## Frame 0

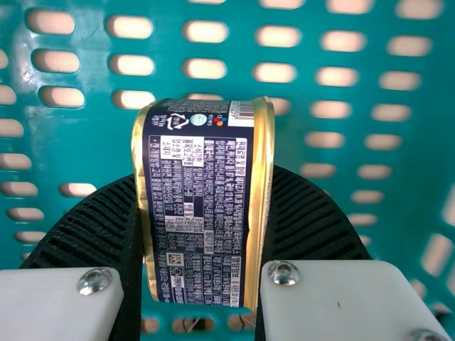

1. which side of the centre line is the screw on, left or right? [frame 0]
left
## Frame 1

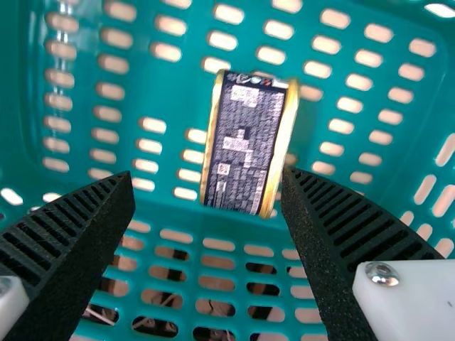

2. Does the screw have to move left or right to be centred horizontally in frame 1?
left
